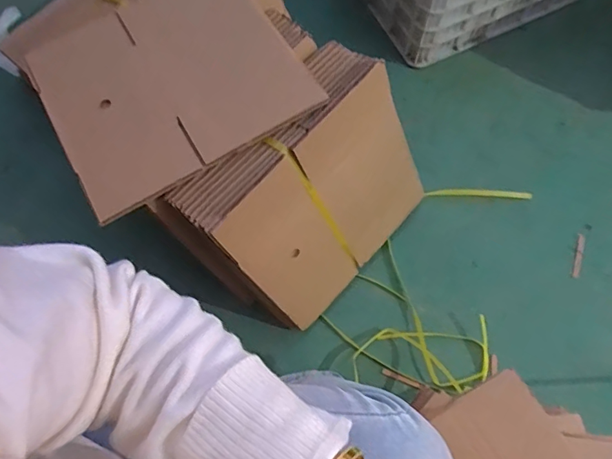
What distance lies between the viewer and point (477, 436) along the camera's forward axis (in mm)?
509

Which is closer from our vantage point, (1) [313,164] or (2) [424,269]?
(1) [313,164]

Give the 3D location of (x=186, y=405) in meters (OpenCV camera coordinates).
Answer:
(-0.059, 0.088, 0.234)

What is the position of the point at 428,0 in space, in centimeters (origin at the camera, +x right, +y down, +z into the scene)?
(22.6, -42.5, 86.7)

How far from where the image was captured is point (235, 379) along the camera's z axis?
238 millimetres

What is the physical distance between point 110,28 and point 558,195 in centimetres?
84.4

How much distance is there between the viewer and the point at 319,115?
645 millimetres

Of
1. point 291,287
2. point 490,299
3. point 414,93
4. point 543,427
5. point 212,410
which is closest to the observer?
point 212,410

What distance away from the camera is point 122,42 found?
688 mm

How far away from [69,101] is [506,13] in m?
0.891

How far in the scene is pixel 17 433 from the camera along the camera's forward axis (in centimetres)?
17.5

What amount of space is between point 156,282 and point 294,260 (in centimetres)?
45.4

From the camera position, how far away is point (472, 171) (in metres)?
0.929

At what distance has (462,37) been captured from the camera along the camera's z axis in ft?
3.346

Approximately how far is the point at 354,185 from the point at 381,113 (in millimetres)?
120

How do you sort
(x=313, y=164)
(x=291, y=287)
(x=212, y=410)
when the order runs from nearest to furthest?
(x=212, y=410), (x=313, y=164), (x=291, y=287)

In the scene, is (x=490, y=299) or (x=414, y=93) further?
(x=414, y=93)

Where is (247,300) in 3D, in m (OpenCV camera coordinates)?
(-0.106, 0.128, 0.850)

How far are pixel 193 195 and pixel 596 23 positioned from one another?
0.992 meters

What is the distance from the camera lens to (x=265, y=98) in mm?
697

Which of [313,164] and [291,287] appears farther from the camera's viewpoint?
[291,287]

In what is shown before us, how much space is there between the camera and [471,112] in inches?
37.97

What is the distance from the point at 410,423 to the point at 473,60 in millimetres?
880
